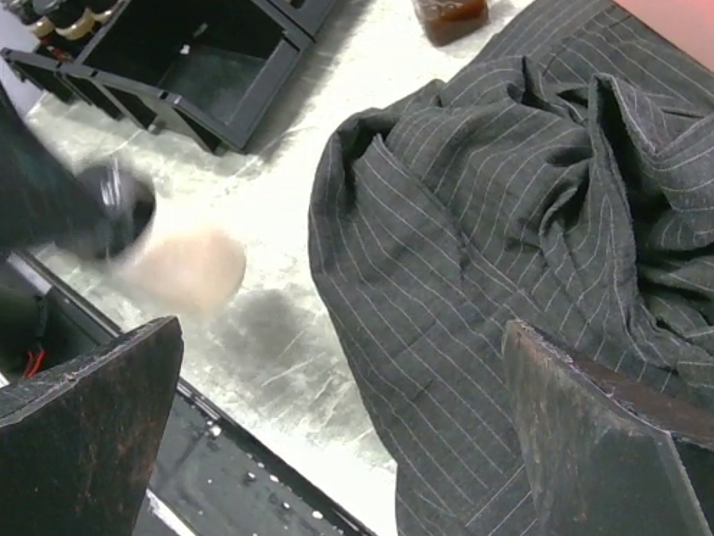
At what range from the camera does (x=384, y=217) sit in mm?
368

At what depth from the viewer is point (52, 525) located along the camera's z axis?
91 mm

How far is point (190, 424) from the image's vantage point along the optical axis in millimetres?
406

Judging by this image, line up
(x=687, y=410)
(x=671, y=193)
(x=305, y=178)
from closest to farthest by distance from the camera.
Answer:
1. (x=687, y=410)
2. (x=671, y=193)
3. (x=305, y=178)

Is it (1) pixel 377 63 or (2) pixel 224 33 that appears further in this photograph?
(2) pixel 224 33

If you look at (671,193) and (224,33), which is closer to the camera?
(671,193)

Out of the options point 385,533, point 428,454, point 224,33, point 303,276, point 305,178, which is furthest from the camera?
point 224,33

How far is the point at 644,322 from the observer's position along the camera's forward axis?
0.266 m

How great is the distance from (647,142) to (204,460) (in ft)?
1.090

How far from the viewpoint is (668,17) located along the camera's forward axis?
0.380 m

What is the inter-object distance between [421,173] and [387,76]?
0.158 meters

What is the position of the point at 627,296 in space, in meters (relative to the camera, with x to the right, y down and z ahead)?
(0.128, 0.014, 0.266)

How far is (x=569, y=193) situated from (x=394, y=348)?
13.3 cm

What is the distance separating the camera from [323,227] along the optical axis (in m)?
0.387

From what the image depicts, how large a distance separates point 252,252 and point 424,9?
23.9 centimetres

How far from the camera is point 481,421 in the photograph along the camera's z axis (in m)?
0.306

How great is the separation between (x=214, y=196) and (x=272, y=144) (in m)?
0.067

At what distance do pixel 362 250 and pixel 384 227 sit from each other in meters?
0.023

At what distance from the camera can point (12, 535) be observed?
81mm

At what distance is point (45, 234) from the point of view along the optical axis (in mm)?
249

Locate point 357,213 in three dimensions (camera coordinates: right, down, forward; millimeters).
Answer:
(0, -38, 397)

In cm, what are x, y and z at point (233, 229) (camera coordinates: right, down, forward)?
(-10.3, -3.2, 46.9)

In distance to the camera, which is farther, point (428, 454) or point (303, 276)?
point (303, 276)
